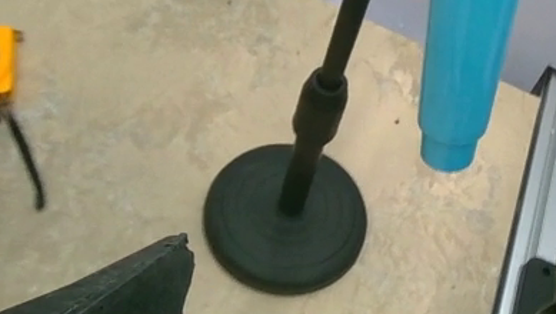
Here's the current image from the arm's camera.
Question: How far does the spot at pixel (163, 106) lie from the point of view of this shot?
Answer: approx. 18.5 inches

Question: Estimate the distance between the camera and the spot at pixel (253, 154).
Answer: approx. 17.3 inches

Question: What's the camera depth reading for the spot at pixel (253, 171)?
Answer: approx. 17.0 inches

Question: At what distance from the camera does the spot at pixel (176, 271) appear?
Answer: approx. 5.6 inches

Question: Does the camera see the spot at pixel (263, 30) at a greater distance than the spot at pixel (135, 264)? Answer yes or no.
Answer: yes

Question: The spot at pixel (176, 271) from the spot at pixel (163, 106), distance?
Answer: approx. 13.4 inches

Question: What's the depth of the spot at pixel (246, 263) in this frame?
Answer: approx. 15.6 inches

